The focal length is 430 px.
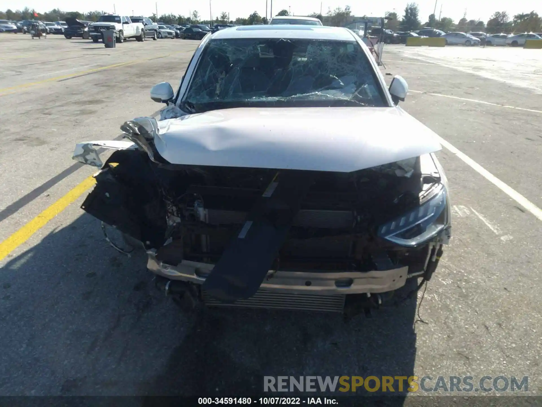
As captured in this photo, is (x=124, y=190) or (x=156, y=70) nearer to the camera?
(x=124, y=190)

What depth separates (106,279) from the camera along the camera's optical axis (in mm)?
3270

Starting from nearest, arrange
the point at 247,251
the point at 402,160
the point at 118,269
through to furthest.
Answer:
1. the point at 247,251
2. the point at 402,160
3. the point at 118,269

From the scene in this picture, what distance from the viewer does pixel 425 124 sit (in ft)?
28.4

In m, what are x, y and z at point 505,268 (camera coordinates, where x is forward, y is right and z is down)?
(3.56, 1.96, 0.54)

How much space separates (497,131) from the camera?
26.9 feet

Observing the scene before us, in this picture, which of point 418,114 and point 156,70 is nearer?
point 418,114

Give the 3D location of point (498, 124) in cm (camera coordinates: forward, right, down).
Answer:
(884, 471, -164)

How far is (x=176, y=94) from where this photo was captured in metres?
3.94

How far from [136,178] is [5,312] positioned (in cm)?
130

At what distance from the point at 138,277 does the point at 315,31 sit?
2939 mm

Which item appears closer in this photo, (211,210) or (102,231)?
(211,210)

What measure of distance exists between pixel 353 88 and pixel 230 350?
242 cm

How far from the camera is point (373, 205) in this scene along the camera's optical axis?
2467mm

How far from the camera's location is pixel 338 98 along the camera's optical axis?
3.63 m

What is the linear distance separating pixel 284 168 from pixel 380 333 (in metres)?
1.36

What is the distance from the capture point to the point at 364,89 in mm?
3758

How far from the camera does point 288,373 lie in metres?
2.51

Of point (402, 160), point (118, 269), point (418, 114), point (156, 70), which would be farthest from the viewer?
point (156, 70)

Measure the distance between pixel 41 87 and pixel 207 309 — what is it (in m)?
11.4

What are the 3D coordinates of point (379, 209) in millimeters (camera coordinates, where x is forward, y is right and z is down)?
(2441, 621, 35)

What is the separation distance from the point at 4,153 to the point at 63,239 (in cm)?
320

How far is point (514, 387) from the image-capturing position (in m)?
2.42
